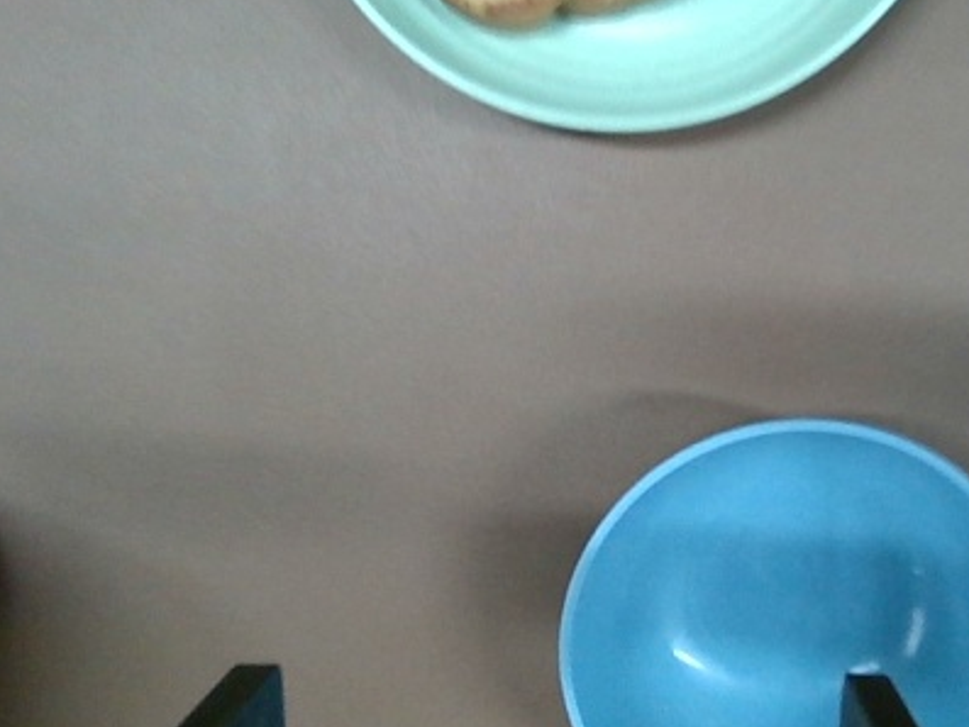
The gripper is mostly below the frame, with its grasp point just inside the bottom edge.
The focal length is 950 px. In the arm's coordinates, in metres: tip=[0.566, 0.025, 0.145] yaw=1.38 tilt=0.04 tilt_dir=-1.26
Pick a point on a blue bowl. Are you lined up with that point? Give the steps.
Blue bowl: at (796, 552)
Where the gripper would land: (599, 542)
Gap right in the image ≈ 0.062 m
Gap up in the image ≈ -0.015 m
Image right, in the arm's axes = (cos(yaw), sin(yaw)) = (cos(1.38), sin(1.38)) = (0.190, 0.982)
Image up, in the arm's axes = (-sin(yaw), cos(yaw)) = (-0.982, 0.190)
Move = gap right × image right + gap up × image up = 0.062 × (0.190, 0.982) + (-0.015) × (-0.982, 0.190) = (0.027, 0.058) m
New position = tip + move = (0.566, 0.025) + (0.027, 0.058) = (0.593, 0.083) m
Length of the move = √(0.027² + 0.058²) = 0.064 m
Lined up (within 0.02 m)? 0.064 ≥ 0.02, so no
